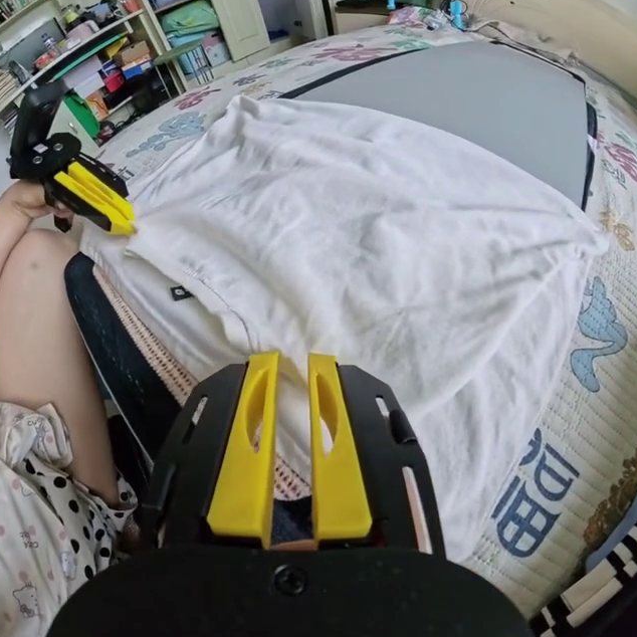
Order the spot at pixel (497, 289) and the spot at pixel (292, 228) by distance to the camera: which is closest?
spot at pixel (497, 289)
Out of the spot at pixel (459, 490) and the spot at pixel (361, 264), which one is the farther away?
spot at pixel (361, 264)
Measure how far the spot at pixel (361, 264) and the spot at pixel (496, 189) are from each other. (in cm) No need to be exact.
26
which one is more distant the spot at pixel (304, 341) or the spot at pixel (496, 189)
spot at pixel (496, 189)
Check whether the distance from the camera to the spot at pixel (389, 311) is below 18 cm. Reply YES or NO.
NO.
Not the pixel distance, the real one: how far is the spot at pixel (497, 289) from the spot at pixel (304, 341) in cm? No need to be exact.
23
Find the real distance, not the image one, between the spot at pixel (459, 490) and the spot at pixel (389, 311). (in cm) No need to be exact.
19
